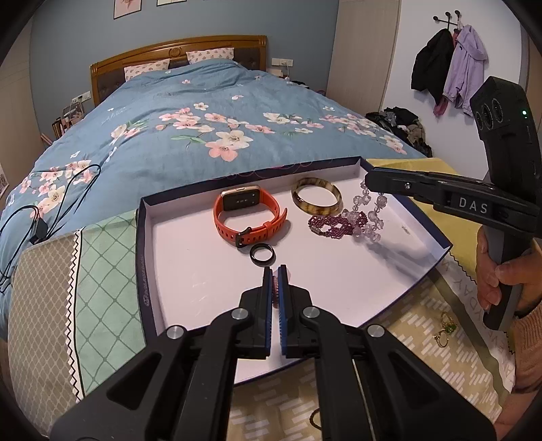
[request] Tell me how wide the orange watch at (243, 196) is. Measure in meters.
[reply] Maybe 0.067 meters.
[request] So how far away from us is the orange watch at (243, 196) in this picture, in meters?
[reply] Estimated at 0.217 meters.
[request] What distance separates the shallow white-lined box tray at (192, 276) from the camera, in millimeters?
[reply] Depth: 166 millimeters.
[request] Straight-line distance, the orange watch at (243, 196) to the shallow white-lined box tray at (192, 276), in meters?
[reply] Straight line: 0.096 meters.
